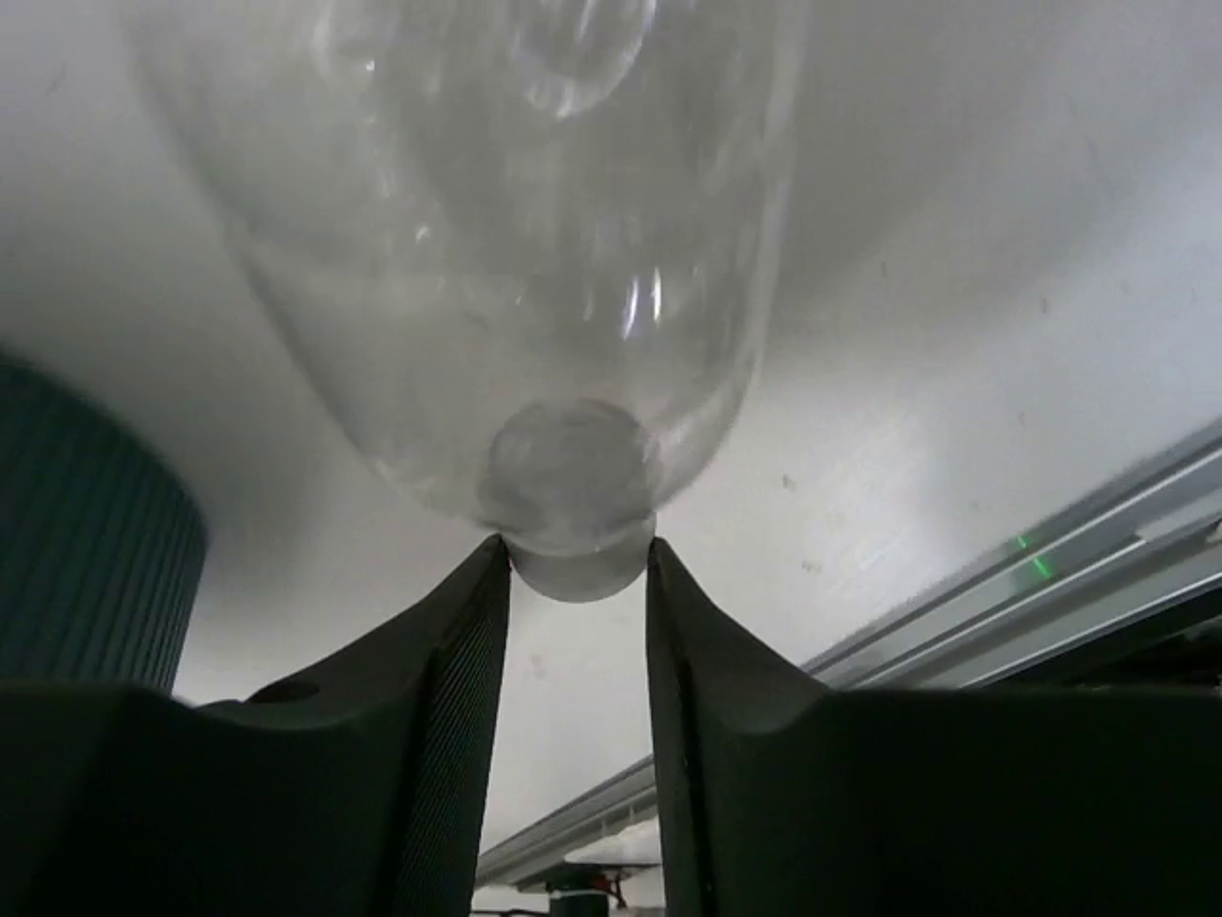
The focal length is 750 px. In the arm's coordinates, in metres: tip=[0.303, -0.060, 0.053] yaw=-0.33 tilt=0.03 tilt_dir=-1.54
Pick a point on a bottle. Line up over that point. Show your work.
Bottle: pixel (503, 211)
Where the gripper would land: (580, 547)
Offset right in the picture ~ -0.013 m
Offset up in the picture ~ 0.051 m
Picture right, in the arm's axes = (cos(yaw), sin(yaw)) = (cos(-0.33), sin(-0.33)) = (0.946, -0.324)
Picture up, in the arm's axes = (-sin(yaw), cos(yaw)) = (0.324, 0.946)
Move = offset right * picture right + offset up * picture up = -0.013 * (0.946, -0.324) + 0.051 * (0.324, 0.946) = (0.004, 0.052) m
New position = tip + move = (0.303, -0.060) + (0.004, 0.052) = (0.307, -0.008) m
Length of the move = sqrt(0.004**2 + 0.052**2) = 0.052 m
Lined up to begin with (within 0.02 m)? 0.052 >= 0.02, so no
